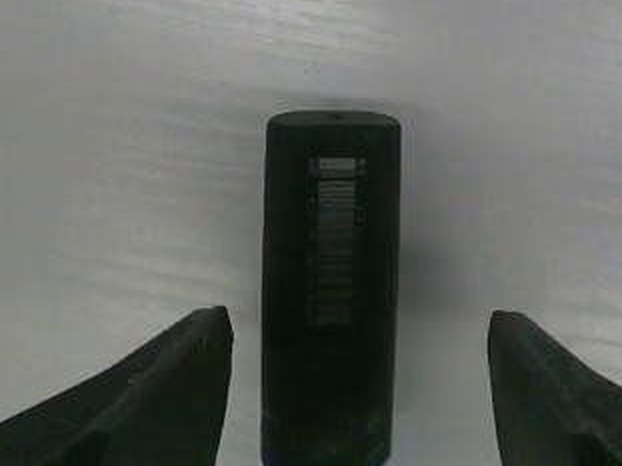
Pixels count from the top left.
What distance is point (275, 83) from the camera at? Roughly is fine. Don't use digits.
Six inches
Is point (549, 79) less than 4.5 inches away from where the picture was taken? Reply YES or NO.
NO
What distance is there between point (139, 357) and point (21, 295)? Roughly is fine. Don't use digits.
Three inches
